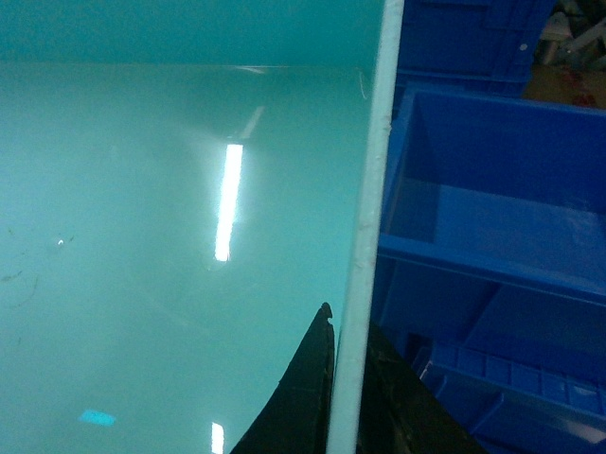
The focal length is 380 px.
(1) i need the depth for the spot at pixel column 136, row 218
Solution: About 17.9 centimeters
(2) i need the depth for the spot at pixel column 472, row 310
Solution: About 40.4 centimeters
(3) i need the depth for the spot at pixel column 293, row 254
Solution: About 16.1 centimeters
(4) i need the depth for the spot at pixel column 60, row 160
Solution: About 19.5 centimeters
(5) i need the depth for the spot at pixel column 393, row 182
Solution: About 52.5 centimeters
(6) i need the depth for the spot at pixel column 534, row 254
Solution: About 60.9 centimeters
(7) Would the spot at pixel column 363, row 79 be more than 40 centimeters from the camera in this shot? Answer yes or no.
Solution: No
